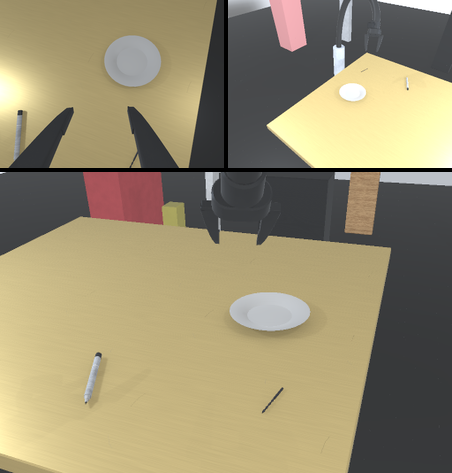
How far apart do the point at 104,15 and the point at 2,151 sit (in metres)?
0.453

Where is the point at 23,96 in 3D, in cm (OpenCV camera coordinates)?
(-23.6, 3.2, 34.0)

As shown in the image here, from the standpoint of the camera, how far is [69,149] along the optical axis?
299mm

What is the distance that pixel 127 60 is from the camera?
349mm

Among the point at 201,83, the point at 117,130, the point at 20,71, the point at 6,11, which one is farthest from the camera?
the point at 6,11

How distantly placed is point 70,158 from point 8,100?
0.226 metres

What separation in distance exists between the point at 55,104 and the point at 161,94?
10.74 inches

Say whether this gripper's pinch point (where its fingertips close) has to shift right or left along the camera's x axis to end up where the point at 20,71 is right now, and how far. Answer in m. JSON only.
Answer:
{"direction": "left", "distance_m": 0.246}

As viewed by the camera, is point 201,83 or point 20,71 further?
point 20,71

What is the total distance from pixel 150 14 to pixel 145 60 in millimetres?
160

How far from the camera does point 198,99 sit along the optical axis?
31.5cm

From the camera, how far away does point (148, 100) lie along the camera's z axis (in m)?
0.320

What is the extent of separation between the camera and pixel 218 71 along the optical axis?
1.150 metres

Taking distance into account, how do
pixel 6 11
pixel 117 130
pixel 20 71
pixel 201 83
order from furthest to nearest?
1. pixel 6 11
2. pixel 20 71
3. pixel 201 83
4. pixel 117 130

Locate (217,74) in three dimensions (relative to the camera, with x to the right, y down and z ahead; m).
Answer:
(0.941, -0.088, 1.143)

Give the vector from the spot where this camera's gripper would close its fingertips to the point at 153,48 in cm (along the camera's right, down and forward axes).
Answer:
(12.3, -12.0, 22.1)

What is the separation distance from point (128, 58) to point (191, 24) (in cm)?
21.3

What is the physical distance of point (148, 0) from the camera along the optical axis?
0.405 m

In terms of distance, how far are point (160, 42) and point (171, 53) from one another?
4.4 centimetres

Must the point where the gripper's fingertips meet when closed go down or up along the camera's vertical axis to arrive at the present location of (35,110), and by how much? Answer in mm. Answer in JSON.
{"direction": "down", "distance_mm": 45}

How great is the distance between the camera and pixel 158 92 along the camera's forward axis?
0.325 meters

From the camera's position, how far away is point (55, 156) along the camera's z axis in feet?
0.973

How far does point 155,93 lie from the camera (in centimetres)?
32.4

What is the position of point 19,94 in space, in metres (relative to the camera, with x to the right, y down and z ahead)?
(-0.249, 0.029, 0.342)

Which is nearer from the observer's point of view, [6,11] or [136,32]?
[136,32]

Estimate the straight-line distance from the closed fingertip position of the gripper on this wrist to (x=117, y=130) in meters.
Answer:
0.203

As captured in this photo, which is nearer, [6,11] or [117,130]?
[117,130]
